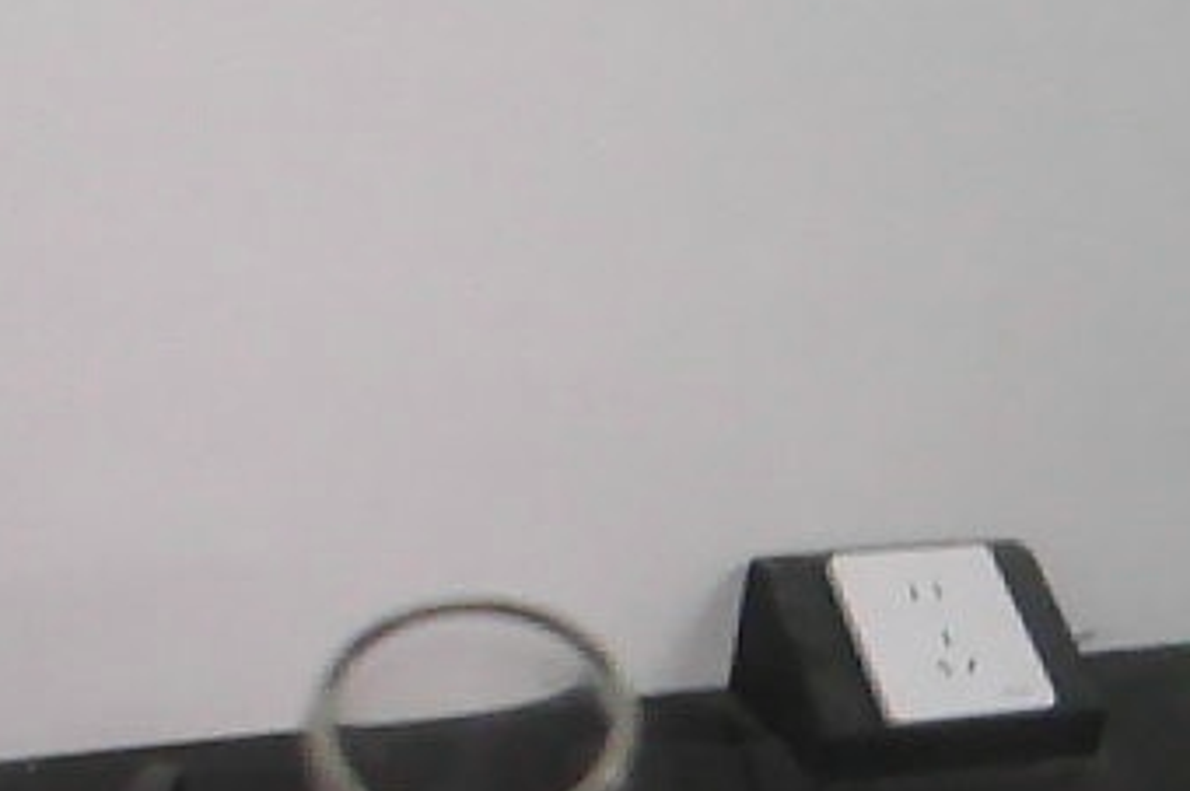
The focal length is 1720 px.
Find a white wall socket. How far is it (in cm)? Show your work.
Pixel: (932, 614)
Edge pixels: (908, 549), (973, 716)
Apparent size = √((973 − 908)² + (716 − 549)²) = 179 px
Physical size ≈ 8.4 cm
Distance from the camera = focal length × physical size / apparent size = 1720 × 8.4 / 179 = 80.7 cm
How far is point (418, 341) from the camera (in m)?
0.712
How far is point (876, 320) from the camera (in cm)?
77.7
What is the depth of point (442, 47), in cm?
66.9
